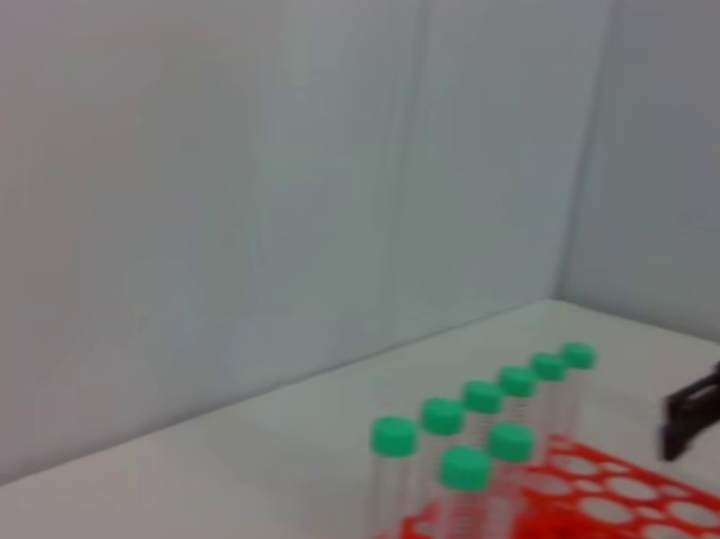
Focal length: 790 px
Prompt: Need the farther of the tubes located at (x=461, y=471) and the point at (x=537, y=320) from the camera. Answer in a sentence.
Response: The point at (x=537, y=320) is the farther one.

Prompt: Can you measure the point at (x=149, y=355) to the tubes located at (x=461, y=471) (centimeters)? Answer in a sentence.
Response: That's roughly 28.9cm.

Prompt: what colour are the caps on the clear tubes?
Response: the caps are green.

Prompt: i need the depth for the point at (x=165, y=208)
Answer in centimeters. Tell me briefly.
Response: Looks like 52.6cm.

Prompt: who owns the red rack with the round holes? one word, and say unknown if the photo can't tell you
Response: unknown

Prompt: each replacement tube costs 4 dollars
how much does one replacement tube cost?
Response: 4 dollars each

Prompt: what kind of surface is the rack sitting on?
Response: it's on a plain white surface with pale walls behind it.

